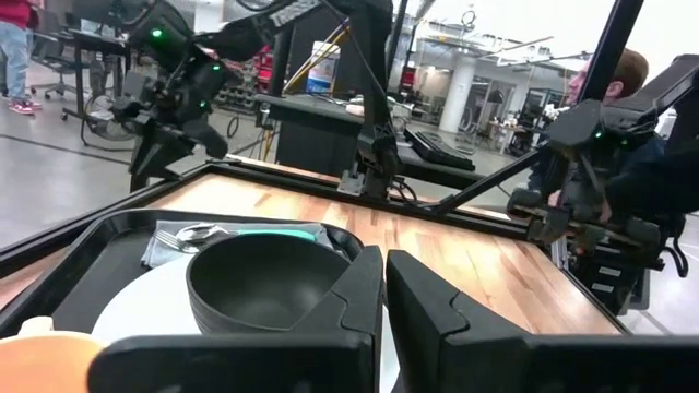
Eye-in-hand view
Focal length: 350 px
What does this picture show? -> It shows a robot gripper at a dark bowl on a tray of tableware, on a wooden table in a busy indoor workspace.
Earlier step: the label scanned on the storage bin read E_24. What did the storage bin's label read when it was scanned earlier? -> The storage bin's label read E_24.
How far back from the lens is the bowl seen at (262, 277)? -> 37.5 cm from the camera.
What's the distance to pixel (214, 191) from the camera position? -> About 66.4 cm.
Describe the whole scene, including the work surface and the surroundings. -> A black gripper is at a dark bowl over a white plate on a black tray, with metal cutlery on a grey cloth and an orange item nearby. The tray sits on a light wooden tabletop with a black frame, and other black robot arms are around it. Behind is a large indoor workspace with desks, equipment and people partly in view.
